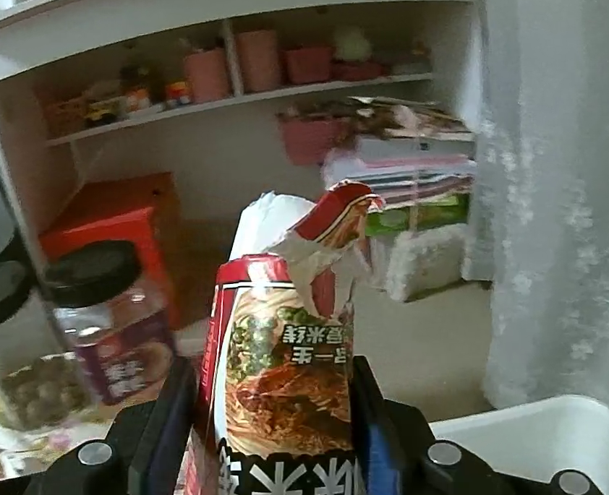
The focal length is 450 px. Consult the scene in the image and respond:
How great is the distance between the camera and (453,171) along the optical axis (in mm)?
873

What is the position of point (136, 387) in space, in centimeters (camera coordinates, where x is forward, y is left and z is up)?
(37.0, 15.1, -12.7)

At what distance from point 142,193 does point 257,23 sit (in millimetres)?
501

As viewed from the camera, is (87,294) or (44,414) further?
(44,414)

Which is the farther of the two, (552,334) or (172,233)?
(172,233)

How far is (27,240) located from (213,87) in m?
0.54

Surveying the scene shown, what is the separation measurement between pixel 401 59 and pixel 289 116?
32.2 centimetres

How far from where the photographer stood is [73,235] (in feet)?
2.76

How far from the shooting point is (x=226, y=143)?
118.3 cm

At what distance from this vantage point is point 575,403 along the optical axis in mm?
354

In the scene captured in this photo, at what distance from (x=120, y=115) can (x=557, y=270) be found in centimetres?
94.4

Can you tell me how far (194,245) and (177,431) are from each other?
122.9 cm

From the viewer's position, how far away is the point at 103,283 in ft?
1.10

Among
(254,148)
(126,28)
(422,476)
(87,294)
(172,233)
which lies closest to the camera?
(422,476)

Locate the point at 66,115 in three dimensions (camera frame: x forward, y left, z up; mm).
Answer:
(943, 575, 328)

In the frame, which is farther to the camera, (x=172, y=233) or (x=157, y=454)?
(x=172, y=233)

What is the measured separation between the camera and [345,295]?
10.4cm

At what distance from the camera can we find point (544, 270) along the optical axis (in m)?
0.49

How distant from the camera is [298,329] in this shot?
93 millimetres

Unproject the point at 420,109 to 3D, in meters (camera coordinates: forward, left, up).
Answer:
(0.872, -0.242, 0.285)

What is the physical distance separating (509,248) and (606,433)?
28.7 cm

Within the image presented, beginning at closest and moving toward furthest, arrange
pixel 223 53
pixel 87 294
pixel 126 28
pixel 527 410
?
pixel 87 294, pixel 527 410, pixel 126 28, pixel 223 53

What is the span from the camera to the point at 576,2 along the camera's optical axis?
342 mm
